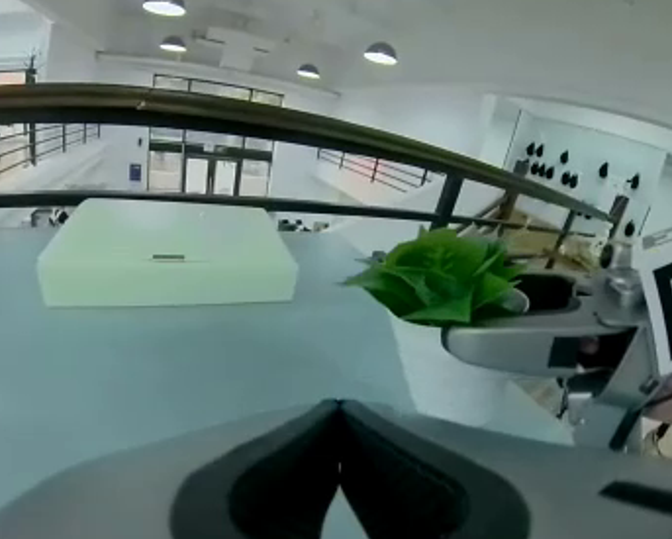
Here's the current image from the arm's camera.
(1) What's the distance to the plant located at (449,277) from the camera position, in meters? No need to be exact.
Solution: 0.19
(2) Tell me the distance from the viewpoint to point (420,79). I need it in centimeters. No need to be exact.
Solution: 448
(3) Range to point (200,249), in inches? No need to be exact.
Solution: 14
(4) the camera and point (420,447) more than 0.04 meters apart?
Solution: yes
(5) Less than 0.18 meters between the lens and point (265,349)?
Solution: no
